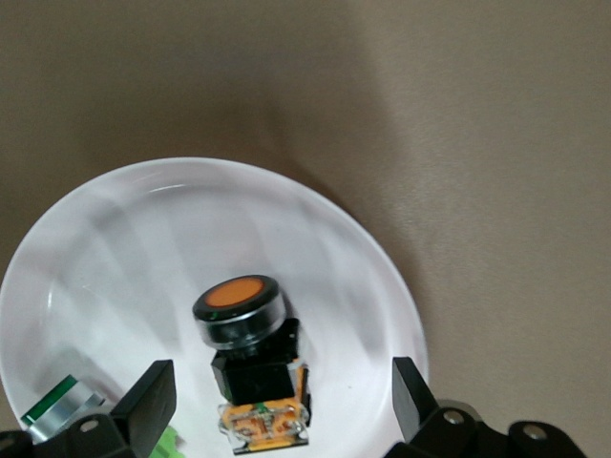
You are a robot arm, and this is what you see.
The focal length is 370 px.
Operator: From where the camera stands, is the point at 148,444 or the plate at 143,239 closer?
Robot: The point at 148,444 is closest.
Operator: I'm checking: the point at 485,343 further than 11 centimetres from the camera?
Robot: Yes
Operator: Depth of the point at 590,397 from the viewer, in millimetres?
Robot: 169 millimetres or so.
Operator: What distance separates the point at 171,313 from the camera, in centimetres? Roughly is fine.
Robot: I'd estimate 17 centimetres.
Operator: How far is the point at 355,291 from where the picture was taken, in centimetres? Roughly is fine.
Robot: It's 16 centimetres away.
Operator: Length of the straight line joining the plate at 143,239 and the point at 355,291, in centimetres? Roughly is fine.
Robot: roughly 9 centimetres
